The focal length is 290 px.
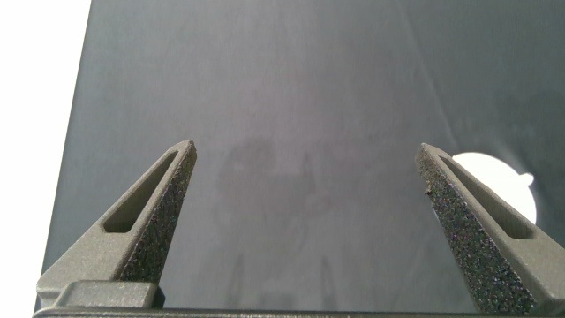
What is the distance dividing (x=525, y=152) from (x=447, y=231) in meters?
0.461

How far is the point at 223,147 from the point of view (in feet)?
1.401

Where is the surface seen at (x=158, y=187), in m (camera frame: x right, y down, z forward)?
(-0.040, 0.009, 0.092)

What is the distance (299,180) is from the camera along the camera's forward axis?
0.409 meters

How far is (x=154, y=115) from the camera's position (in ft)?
1.455

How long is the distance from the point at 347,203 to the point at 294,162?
9.4 cm

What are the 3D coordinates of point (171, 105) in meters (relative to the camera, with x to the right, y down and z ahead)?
(-0.175, -0.084, 0.452)

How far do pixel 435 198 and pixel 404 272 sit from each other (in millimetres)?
302

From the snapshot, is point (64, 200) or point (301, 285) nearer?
point (301, 285)

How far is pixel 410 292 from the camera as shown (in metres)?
0.354

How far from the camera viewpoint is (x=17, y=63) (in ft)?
1.558

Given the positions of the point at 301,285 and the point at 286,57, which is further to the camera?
the point at 286,57

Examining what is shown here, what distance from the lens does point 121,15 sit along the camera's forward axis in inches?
20.65

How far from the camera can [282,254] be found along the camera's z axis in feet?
1.211

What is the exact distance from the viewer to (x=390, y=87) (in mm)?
477

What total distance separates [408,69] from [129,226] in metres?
0.519

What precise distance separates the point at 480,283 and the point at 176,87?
1.551ft

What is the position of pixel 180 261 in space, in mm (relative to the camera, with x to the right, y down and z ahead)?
(-129, 130, 363)

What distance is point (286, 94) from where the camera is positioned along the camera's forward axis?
0.466 metres

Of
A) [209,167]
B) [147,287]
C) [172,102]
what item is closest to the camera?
[147,287]

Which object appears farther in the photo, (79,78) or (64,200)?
(79,78)

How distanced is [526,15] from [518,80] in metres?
0.172

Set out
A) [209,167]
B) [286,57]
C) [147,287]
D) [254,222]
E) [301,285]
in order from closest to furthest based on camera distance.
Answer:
1. [147,287]
2. [301,285]
3. [254,222]
4. [209,167]
5. [286,57]
